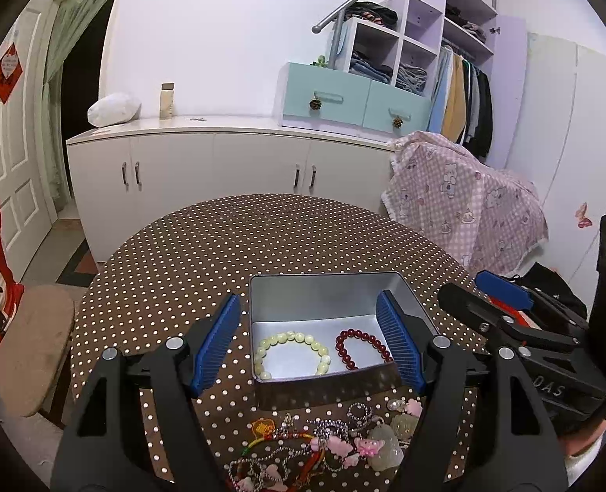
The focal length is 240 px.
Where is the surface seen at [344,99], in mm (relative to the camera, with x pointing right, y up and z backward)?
(178, 629, -897)

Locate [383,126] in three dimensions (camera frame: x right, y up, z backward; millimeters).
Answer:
(379, 558, -994)

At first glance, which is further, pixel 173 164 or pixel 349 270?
pixel 173 164

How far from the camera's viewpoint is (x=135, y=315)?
0.200 m

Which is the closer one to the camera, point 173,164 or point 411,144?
point 173,164

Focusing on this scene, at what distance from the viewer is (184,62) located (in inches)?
35.40

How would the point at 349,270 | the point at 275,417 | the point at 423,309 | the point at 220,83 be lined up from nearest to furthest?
1. the point at 275,417
2. the point at 423,309
3. the point at 349,270
4. the point at 220,83

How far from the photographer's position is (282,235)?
1.208 ft

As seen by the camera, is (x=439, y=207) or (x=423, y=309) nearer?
(x=423, y=309)

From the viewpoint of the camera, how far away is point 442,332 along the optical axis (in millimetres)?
242

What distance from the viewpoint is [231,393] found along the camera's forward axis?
164 millimetres

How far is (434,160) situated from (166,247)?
0.968 m

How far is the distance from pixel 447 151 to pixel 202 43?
1324 millimetres

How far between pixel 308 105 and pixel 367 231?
737 mm

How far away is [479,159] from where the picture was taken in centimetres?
108.3

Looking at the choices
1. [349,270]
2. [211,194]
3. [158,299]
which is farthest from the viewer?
[211,194]

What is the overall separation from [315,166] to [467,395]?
0.930 metres

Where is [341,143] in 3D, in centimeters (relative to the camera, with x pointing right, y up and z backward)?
(15.7, 41.8, -91.8)

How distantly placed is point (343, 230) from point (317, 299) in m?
0.206

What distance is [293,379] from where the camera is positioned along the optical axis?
0.405 feet

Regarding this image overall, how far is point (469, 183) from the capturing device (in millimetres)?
673

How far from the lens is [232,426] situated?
0.461ft

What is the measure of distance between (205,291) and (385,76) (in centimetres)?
113.7
